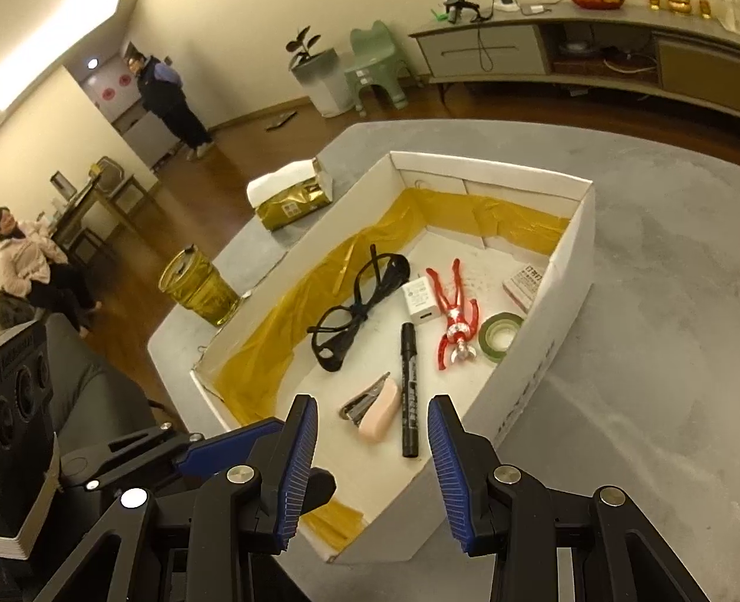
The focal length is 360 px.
Question: Quick one: depth of the point at (x=425, y=469)? Use centimetres.
Answer: 16.4

Question: How far away from the viewer does the point at (x=181, y=515) sit? Use centimetres.
Answer: 6.5

Question: Can you tell me whether the point at (x=321, y=29) or the point at (x=211, y=22) is closer to the camera?
Answer: point at (x=321, y=29)

